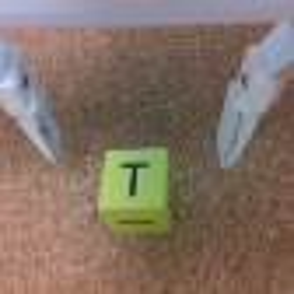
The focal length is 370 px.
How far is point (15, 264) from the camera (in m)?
0.208
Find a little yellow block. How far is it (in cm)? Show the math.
Position in the image: (138, 190)
Opposite edges: (99, 190), (169, 190)
Span in the image = 169 - 99 = 70 px
True span ~ 3.5 cm
Distance from the camera = focal length * true span / span in the image = 370 * 3.5 / 70 = 18.5 cm
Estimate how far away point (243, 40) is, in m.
0.285
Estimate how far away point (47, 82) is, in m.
0.289
